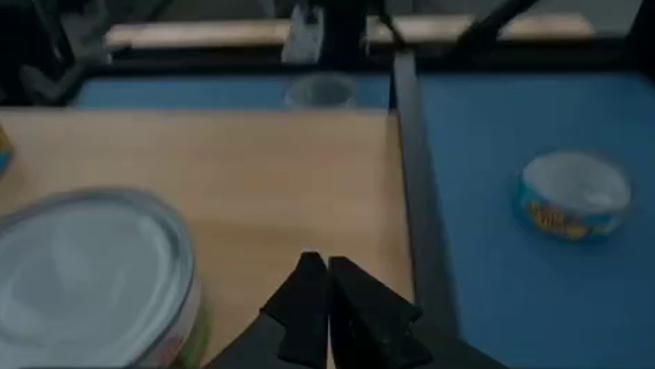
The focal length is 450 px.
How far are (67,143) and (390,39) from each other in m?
0.49

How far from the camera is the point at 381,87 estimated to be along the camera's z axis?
22.76 inches

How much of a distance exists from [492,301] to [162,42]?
0.60 m

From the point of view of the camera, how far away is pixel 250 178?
217mm

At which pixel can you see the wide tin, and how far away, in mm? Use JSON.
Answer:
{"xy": [52, 301], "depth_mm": 128}

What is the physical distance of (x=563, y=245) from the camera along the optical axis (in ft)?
1.24

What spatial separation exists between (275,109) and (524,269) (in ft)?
1.06

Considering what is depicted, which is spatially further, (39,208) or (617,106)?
(617,106)

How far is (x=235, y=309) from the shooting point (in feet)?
0.53

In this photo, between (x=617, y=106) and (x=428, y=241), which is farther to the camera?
(x=617, y=106)

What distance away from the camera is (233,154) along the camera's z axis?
0.23 metres

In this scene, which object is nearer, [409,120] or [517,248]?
[409,120]

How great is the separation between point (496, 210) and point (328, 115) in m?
0.22

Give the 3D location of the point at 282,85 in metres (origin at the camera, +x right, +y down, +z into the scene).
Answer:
(-0.058, -0.126, 0.582)

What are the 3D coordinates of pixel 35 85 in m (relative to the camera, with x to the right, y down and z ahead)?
(-0.377, -0.128, 0.556)

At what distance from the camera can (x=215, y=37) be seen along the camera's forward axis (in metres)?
0.70

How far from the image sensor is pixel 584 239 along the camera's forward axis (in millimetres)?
379

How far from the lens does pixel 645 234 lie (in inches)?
15.18
